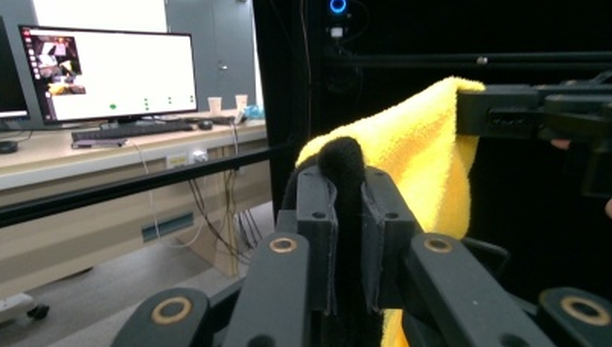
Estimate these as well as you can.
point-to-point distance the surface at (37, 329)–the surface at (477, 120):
1.76 m
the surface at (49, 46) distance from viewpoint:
1.23 m
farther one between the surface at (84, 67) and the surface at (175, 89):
the surface at (175, 89)
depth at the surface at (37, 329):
1.32 m
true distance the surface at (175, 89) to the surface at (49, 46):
0.48 m
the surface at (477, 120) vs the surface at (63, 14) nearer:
the surface at (477, 120)
